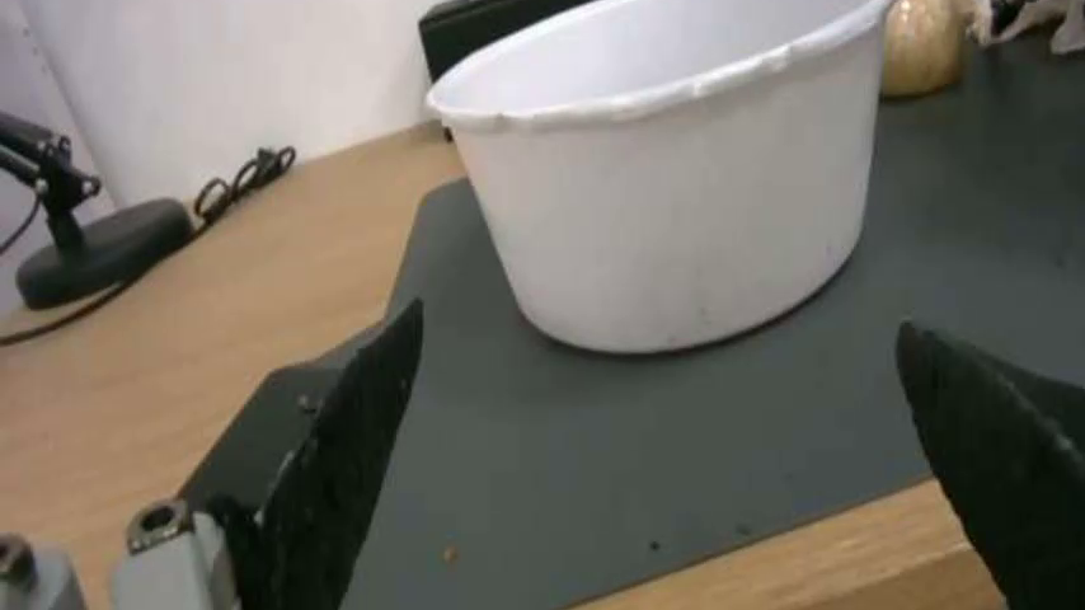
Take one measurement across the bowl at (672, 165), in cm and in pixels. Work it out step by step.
Actual span ≈ 16.8 cm
Opposite edges: (488, 227), (876, 97)
Span in the image = √((876 - 488)² + (227 - 97)²) = 409 px
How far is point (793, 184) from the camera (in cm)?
23.5
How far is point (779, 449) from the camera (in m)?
0.21
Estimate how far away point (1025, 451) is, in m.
0.09
